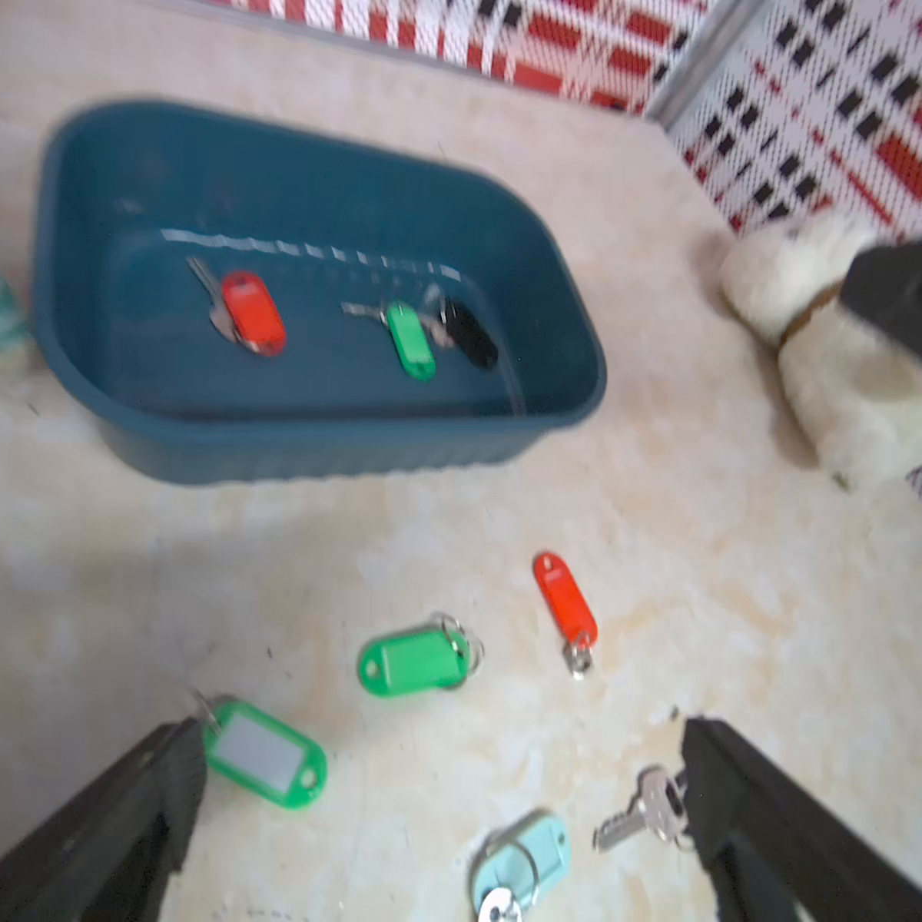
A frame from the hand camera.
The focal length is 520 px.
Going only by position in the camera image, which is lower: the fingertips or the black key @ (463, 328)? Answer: the fingertips
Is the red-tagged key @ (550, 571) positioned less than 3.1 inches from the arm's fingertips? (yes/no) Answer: no
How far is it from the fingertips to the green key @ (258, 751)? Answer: around 5.0 inches
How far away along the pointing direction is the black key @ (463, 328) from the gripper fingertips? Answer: around 10.5 inches
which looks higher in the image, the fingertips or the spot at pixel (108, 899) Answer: the fingertips
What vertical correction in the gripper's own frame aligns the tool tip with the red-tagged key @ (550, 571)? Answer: 3.5 inches down
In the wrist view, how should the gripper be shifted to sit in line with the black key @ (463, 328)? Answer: 0.6 inches to the right and 0.3 inches up
